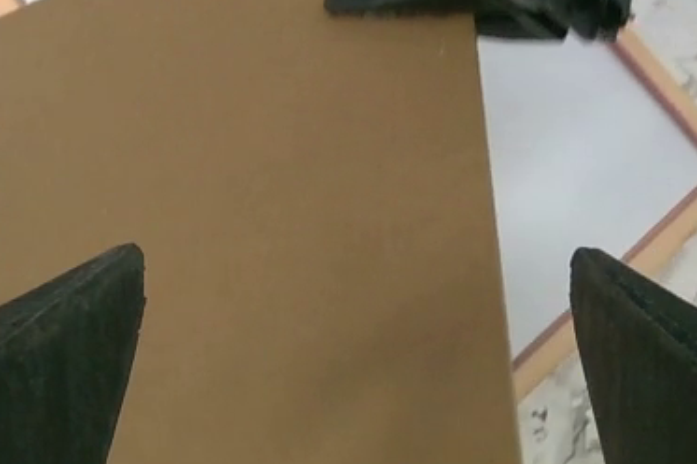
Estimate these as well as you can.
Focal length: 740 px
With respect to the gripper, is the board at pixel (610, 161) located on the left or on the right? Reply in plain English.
Horizontally, the board at pixel (610, 161) is offset from the gripper to the right.
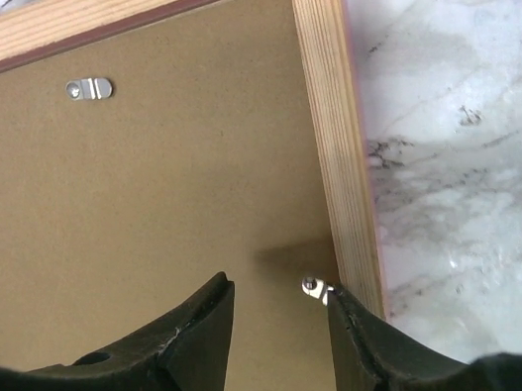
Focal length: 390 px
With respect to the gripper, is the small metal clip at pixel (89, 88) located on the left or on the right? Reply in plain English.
Horizontally, the small metal clip at pixel (89, 88) is offset from the gripper to the left.
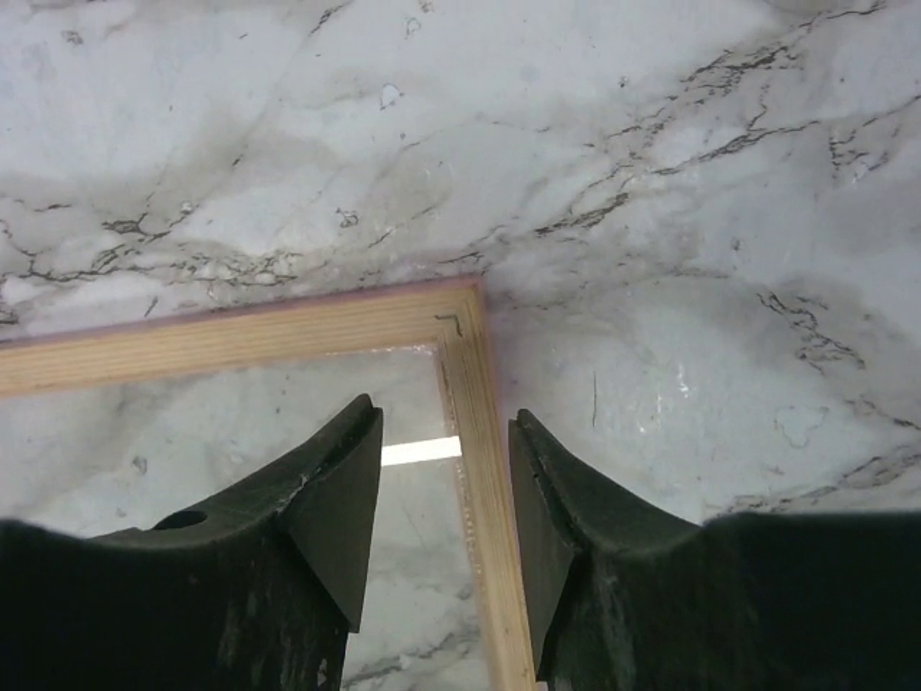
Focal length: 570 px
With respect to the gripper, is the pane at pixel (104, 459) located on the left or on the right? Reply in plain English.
Horizontally, the pane at pixel (104, 459) is offset from the gripper to the left.
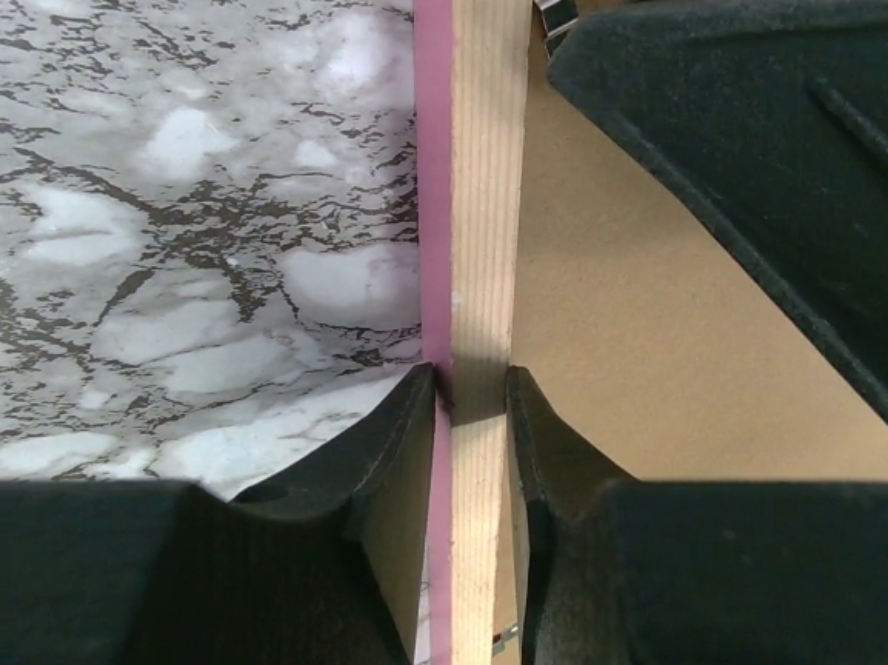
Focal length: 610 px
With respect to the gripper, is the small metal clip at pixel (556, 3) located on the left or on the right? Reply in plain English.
Horizontally, the small metal clip at pixel (556, 3) is offset from the gripper to the right.
